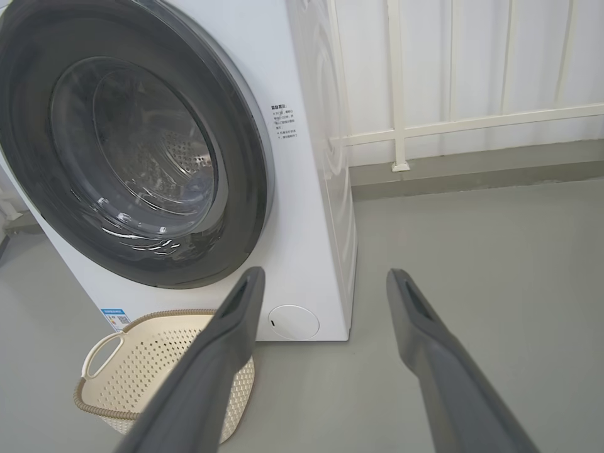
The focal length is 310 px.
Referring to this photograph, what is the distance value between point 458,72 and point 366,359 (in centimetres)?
103.1

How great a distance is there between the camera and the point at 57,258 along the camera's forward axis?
129.8cm

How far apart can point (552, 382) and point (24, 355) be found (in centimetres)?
120.8

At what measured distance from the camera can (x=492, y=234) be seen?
86.4 centimetres

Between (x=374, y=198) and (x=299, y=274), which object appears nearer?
(x=299, y=274)

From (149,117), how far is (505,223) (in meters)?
0.961

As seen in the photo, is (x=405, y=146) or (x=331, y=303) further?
(x=405, y=146)

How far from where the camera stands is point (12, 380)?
0.753 meters

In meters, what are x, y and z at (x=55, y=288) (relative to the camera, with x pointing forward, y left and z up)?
(1.096, 0.864, -0.218)

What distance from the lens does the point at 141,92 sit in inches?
18.86

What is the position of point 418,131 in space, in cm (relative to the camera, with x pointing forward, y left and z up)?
(114.8, -44.2, 35.9)

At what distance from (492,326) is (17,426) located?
3.277 ft

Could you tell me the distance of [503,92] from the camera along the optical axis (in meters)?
1.049

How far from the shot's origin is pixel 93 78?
472 millimetres

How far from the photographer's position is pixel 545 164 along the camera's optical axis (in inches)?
41.08

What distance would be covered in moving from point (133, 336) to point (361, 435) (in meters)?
0.476

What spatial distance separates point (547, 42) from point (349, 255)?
101.4cm

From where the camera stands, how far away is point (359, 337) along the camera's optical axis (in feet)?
2.101

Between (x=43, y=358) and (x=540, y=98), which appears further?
(x=540, y=98)

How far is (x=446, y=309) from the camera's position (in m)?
0.653

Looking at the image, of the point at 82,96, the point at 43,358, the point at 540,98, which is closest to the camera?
the point at 82,96

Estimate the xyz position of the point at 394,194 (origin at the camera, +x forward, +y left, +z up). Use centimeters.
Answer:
(121.3, -36.8, 12.8)

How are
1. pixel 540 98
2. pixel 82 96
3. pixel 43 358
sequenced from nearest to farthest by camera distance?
1. pixel 82 96
2. pixel 43 358
3. pixel 540 98
